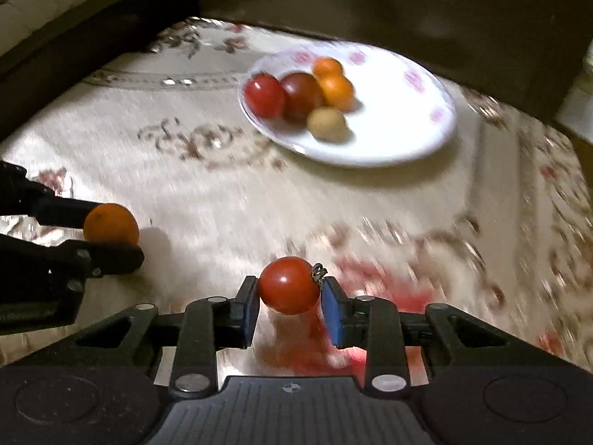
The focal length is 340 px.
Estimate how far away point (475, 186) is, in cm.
23.6
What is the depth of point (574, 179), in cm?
24.2
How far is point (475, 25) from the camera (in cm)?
26.5
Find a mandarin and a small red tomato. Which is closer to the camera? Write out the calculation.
Mandarin: at (110, 223), depth ≈ 16.4 cm
Small red tomato: at (289, 284), depth ≈ 12.9 cm
Comparison: 12.9 < 16.4
Closer to the camera: small red tomato
